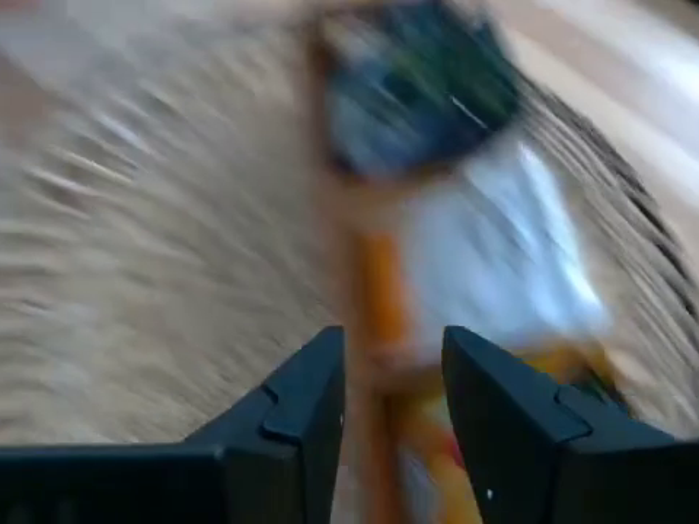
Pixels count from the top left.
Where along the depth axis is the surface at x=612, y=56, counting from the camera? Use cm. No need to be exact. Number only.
27
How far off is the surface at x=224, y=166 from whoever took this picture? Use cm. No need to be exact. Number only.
24
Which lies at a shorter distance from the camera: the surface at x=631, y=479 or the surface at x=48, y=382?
surface at x=631, y=479
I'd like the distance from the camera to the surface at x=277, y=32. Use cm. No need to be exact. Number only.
27
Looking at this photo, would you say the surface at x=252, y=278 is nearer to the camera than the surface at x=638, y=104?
Yes.
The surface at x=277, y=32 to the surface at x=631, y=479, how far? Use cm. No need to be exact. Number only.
28
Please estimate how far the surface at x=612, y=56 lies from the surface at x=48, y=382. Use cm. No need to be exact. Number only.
34
